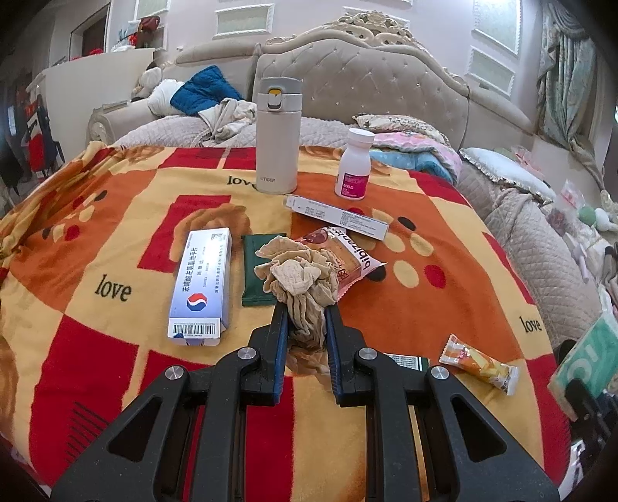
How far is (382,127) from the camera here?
97.0 centimetres

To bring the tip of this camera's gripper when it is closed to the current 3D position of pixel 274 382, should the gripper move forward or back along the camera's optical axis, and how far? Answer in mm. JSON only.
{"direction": "back", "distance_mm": 63}

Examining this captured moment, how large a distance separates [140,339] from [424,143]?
1085 mm

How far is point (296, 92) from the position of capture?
26.1cm

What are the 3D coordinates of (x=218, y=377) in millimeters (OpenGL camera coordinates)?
(-27, -39, -63)

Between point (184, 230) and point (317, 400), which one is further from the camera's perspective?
point (184, 230)

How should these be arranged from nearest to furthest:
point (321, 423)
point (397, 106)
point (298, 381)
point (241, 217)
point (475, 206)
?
point (321, 423), point (298, 381), point (241, 217), point (475, 206), point (397, 106)

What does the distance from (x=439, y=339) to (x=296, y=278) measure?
169 mm

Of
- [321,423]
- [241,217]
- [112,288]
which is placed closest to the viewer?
[321,423]

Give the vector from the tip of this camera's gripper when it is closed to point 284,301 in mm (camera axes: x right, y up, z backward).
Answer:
(-10, 12, 23)

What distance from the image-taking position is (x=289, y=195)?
10.90 inches

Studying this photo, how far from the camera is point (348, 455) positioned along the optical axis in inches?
4.55

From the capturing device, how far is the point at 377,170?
1.540 ft

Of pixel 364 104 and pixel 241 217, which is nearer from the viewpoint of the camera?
pixel 241 217

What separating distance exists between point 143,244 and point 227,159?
0.270 m

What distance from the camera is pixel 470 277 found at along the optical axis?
252 millimetres

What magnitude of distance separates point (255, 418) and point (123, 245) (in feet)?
0.844

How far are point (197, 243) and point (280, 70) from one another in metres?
1.524

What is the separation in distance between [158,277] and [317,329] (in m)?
0.194

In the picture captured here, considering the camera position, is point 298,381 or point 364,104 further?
point 364,104

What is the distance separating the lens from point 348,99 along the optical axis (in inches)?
49.12

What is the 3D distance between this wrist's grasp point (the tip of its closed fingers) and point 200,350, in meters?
0.103

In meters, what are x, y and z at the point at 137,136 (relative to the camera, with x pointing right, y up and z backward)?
(-0.954, 0.653, -0.979)

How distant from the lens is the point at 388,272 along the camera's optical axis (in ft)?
0.826

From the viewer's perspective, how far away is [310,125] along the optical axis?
113.6 cm

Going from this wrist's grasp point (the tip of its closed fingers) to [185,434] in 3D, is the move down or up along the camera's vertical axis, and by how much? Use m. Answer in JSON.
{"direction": "down", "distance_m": 0.020}

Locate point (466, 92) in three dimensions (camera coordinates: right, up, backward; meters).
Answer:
(1.167, 1.162, -1.136)
